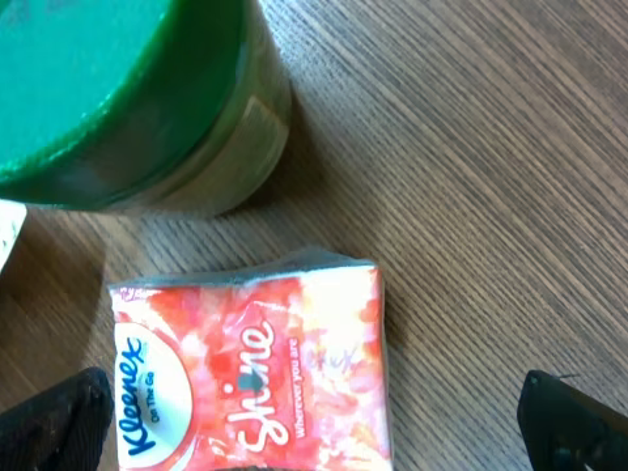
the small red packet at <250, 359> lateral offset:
1.5 cm to the left
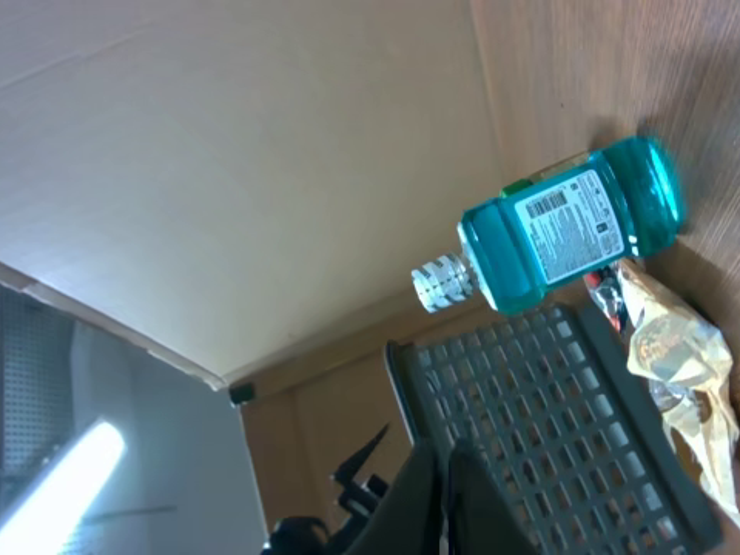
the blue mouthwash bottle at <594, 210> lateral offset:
9.4 cm to the right
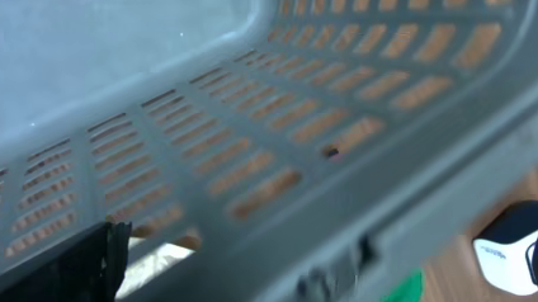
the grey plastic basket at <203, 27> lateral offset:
9.8 cm to the left
